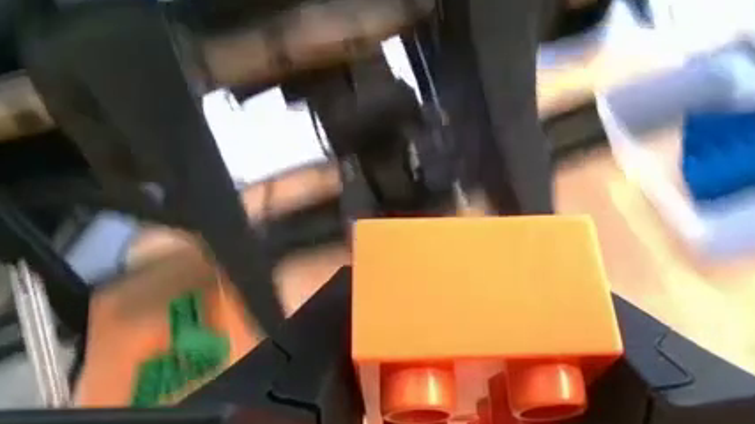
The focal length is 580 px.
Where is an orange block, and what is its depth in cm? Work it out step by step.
Position in the image: (485, 341)
Edges: (352, 346), (619, 340)
Apparent span = sqrt((619 - 352)^2 + (346 - 340)^2) = 267 px
Real span: about 3.3 cm
Distance from the camera = focal length * real span / apparent span = 580 * 3.3 / 267 = 7.2 cm
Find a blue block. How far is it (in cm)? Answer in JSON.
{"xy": [729, 159], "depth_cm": 44.7}
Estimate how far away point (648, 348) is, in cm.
7.1
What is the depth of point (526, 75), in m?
0.141
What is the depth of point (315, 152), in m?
0.719
